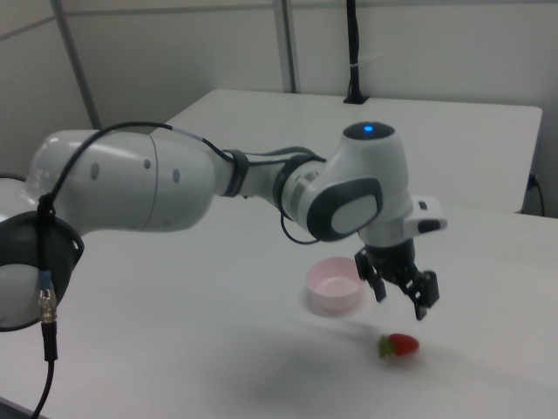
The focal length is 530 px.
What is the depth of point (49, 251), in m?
0.486
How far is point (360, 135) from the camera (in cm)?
68.9
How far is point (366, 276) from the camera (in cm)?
90.8
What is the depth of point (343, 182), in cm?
68.3
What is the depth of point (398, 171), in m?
0.713
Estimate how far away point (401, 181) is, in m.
0.723
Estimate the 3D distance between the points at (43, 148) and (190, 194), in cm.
15.2
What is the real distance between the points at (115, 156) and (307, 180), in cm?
26.3
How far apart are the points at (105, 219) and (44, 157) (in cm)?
8.4
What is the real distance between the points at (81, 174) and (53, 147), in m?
0.038
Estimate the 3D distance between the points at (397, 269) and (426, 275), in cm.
4.6
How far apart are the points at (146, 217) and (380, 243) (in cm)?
35.9
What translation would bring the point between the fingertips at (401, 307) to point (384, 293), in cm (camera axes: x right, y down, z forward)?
-2.5, -2.0, 2.4
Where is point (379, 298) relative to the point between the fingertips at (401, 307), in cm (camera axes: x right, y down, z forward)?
-3.4, -1.2, 1.8
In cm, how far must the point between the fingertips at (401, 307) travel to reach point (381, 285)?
4.9
